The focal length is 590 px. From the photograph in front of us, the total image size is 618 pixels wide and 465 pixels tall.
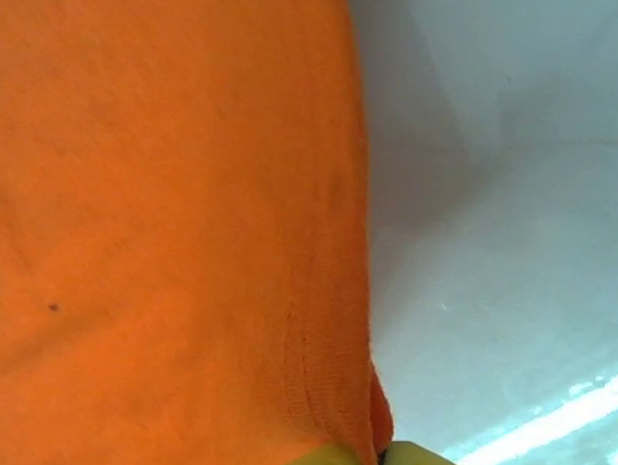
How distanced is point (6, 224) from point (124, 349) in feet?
0.175

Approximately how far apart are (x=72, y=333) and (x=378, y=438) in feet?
0.444

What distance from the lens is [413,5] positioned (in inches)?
5.34

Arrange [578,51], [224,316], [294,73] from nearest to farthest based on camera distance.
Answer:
[578,51], [294,73], [224,316]

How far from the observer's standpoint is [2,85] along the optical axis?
0.183 metres

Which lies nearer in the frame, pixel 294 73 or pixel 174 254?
pixel 294 73

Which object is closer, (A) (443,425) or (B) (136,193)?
(A) (443,425)

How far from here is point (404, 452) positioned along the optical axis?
0.083 metres

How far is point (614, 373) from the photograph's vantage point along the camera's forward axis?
13.2cm

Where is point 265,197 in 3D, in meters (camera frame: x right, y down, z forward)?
(-0.011, -0.009, 0.155)

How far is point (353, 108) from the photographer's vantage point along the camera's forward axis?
0.140m

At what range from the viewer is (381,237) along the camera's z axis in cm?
14.8

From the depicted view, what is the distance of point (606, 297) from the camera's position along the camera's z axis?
0.130 m

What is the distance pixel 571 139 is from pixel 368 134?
1.87 inches

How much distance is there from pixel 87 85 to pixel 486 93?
0.361 feet

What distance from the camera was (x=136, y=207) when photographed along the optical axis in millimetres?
174

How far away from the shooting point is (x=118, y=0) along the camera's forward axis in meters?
0.163

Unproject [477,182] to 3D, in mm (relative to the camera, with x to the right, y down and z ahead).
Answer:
(40, -12, 137)

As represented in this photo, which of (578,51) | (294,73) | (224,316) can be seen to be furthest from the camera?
(224,316)

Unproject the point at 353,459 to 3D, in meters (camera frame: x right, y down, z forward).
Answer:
(0.006, 0.033, 0.082)

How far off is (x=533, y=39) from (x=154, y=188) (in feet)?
0.352

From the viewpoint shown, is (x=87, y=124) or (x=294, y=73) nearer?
(x=294, y=73)

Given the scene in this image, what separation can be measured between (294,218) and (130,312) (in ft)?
0.215
